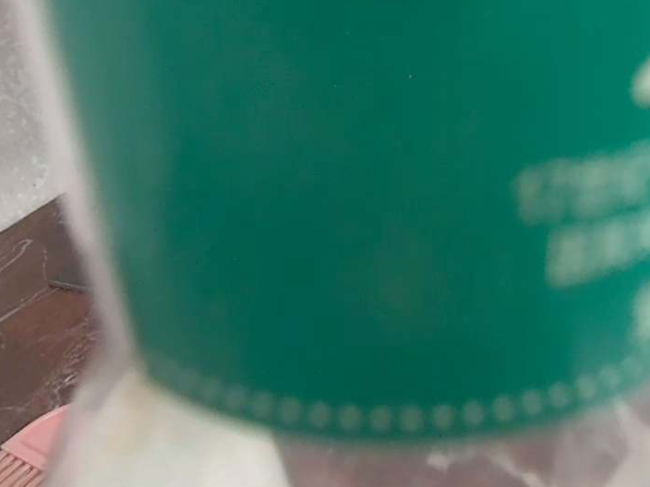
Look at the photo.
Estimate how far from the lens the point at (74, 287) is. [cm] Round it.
54
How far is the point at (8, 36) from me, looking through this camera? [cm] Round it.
66
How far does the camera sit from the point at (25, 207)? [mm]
699
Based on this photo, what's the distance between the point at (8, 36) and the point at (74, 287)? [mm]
279
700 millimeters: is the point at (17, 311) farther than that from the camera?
No
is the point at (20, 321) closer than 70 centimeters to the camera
Yes
